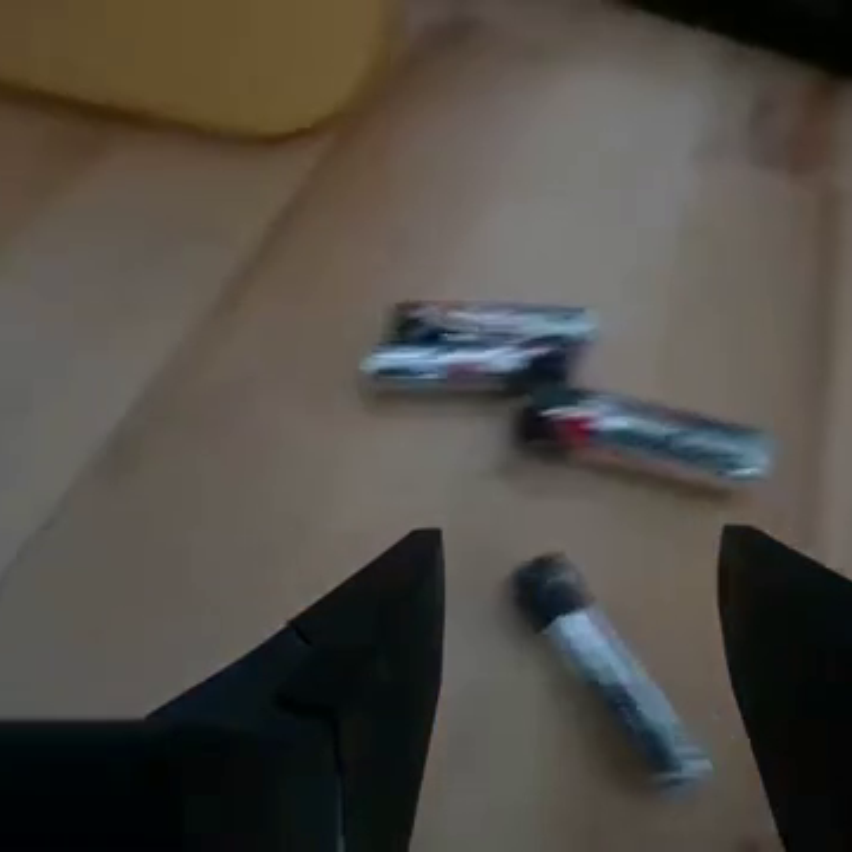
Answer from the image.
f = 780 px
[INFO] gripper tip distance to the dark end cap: 31 mm
